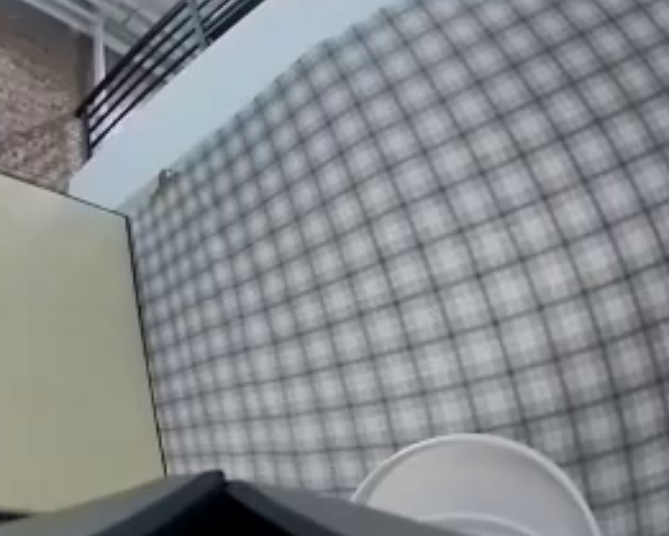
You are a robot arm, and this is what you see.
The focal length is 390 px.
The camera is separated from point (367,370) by 74.2 cm.
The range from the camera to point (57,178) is 259.7 cm.
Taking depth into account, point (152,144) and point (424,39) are 198.4 cm apart.
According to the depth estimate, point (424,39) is 76.4 cm from the camera.
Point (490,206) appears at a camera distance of 68.0 cm.
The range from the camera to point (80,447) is 81.4 cm.
